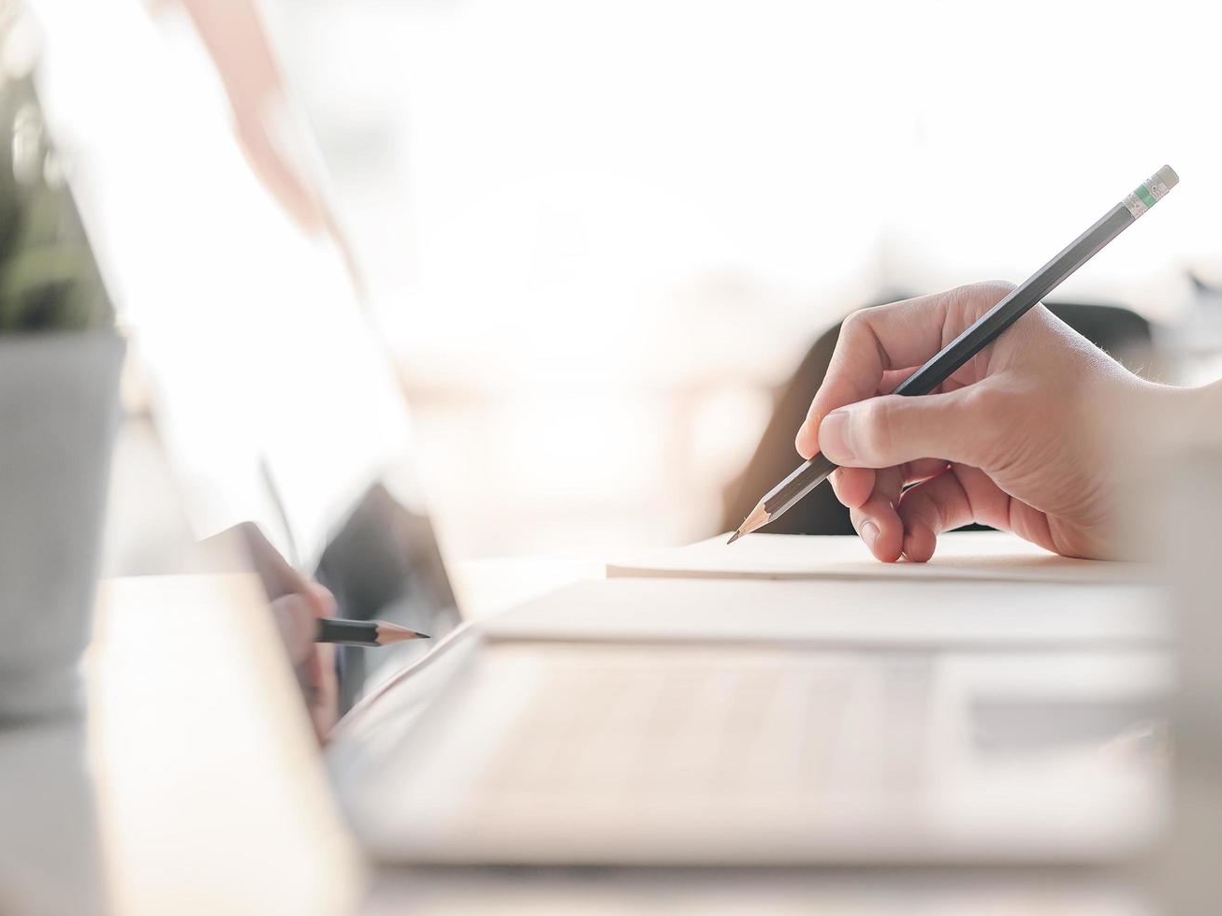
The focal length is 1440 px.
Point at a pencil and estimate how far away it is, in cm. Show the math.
Pixel: (978, 335)
Edges: (726, 542), (1172, 174)
Size in the image = sqrt((1172 - 726)^2 + (542 - 174)^2) = 578 px
Physical size: about 18.7 cm
Distance = focal length * physical size / size in the image = 1440 * 18.7 / 578 = 46.6 cm
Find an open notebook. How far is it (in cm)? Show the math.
Pixel: (863, 565)
Edges: (606, 565), (1148, 570)
Size in the image = sqrt((1148 - 606)^2 + (570 - 565)^2) = 542 px
Physical size: about 17.2 cm
Distance = focal length * physical size / size in the image = 1440 * 17.2 / 542 = 45.7 cm
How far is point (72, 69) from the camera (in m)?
0.332
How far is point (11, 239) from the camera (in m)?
0.325
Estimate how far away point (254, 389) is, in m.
0.302
